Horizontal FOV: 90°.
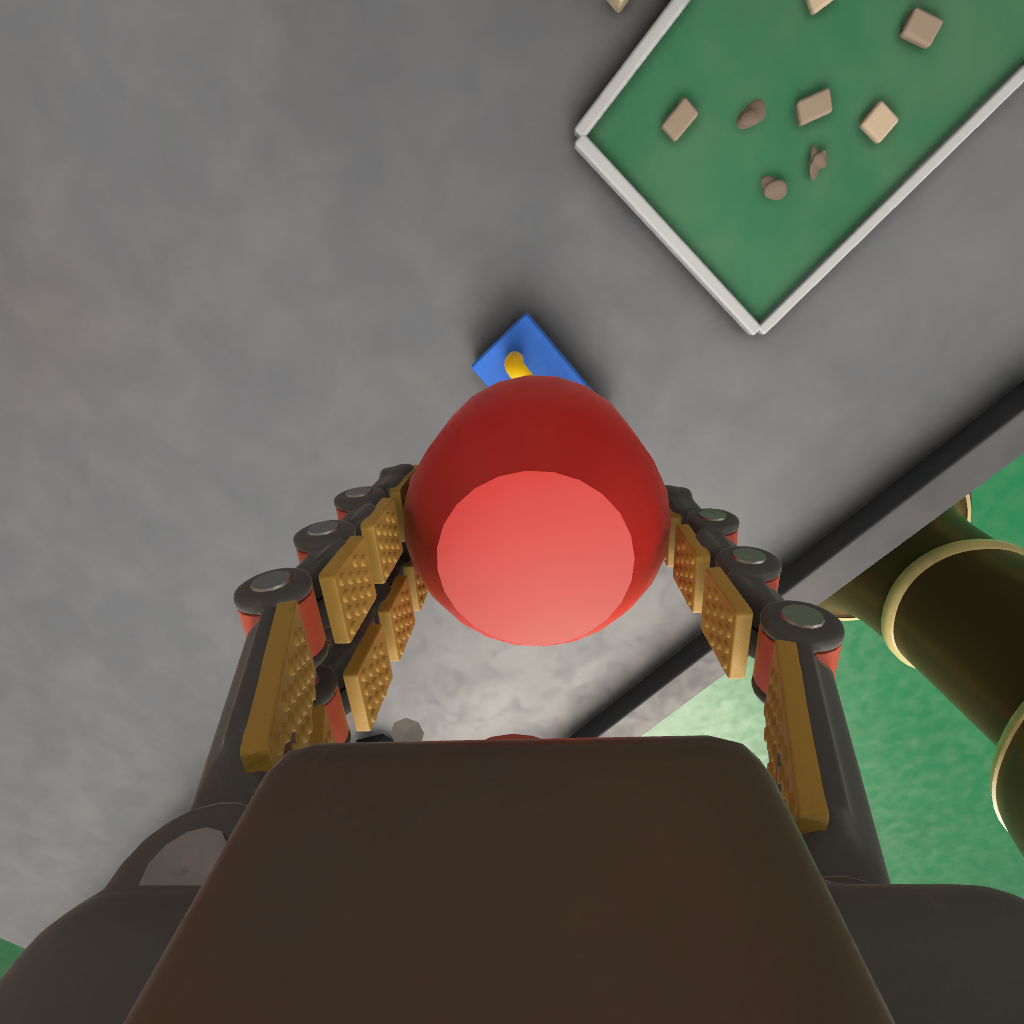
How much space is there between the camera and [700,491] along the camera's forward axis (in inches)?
16.07

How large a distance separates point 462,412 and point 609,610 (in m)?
0.072

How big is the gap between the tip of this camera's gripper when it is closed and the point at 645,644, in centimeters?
33.9

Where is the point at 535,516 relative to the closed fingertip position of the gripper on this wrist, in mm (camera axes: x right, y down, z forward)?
(-2, -7, -39)

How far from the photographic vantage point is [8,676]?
1.694 feet

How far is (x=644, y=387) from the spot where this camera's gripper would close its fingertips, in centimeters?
25.0

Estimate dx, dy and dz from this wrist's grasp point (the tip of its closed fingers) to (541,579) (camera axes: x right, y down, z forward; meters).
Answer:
(0.000, 0.010, -0.033)

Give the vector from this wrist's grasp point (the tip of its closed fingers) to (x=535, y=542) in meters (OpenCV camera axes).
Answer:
(-0.002, 0.000, -0.037)

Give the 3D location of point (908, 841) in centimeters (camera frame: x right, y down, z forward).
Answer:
(139.4, 115.9, 179.3)

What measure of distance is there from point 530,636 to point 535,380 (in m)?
0.082

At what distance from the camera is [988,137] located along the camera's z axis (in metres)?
0.313

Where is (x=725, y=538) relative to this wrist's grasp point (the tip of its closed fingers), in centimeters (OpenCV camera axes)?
(5.1, -0.1, -2.7)

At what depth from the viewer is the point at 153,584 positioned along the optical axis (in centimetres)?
46.6

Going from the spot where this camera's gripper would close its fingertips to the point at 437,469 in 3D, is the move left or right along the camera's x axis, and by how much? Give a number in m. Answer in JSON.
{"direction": "left", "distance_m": 0.028}

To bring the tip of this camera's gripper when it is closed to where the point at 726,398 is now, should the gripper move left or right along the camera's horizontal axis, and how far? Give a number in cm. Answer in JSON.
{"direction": "right", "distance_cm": 15.1}

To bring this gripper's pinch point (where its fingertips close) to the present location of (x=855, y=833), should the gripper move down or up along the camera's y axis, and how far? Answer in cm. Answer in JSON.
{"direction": "down", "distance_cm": 3.3}

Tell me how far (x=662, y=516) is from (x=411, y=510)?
0.071 metres

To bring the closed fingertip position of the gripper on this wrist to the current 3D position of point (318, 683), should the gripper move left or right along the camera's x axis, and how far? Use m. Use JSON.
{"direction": "left", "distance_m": 0.051}

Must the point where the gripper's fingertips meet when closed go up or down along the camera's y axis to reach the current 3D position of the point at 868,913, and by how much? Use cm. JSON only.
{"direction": "down", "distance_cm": 2.4}

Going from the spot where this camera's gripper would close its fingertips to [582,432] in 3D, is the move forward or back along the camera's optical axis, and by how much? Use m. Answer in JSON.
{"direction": "back", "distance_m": 0.037}
